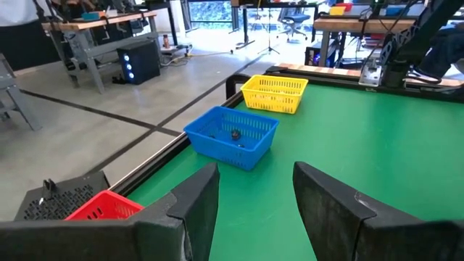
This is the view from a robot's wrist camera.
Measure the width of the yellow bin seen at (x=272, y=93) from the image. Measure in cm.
15.4 centimetres.
